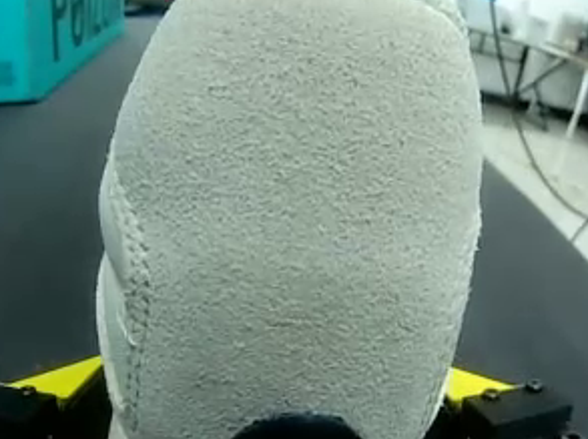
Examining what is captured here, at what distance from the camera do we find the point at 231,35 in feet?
0.205

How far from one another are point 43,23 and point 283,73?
0.374 metres

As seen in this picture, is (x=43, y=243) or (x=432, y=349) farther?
(x=43, y=243)

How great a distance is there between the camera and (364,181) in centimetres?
6.3

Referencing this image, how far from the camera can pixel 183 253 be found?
0.209 ft

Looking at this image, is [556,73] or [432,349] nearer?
[432,349]

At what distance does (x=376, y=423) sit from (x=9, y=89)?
0.399 metres

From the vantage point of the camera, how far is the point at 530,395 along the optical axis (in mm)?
73

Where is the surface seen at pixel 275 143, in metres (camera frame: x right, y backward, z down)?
(-0.003, -0.063, -0.011)

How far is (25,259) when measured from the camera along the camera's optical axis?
0.543 ft

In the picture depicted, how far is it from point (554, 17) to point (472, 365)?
13.864ft

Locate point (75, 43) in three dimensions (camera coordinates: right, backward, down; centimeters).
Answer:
(-24.6, -40.5, -20.0)

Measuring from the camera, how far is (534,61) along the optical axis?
131.81 inches

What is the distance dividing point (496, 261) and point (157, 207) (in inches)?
8.12

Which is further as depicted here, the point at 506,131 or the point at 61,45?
the point at 506,131

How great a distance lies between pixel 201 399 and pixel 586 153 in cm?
394.7

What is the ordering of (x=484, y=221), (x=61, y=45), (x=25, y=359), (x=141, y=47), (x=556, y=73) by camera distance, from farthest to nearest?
(x=556, y=73), (x=141, y=47), (x=61, y=45), (x=484, y=221), (x=25, y=359)

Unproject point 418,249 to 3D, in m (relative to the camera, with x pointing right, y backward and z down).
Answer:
(0.019, -0.064, 0.005)

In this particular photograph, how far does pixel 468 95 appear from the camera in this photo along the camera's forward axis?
0.067 m

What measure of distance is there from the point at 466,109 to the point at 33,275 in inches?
6.90

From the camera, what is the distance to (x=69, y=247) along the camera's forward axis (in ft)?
0.586

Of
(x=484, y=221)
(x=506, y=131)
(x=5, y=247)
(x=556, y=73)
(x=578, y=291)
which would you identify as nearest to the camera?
(x=5, y=247)

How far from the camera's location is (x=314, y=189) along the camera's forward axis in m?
0.063
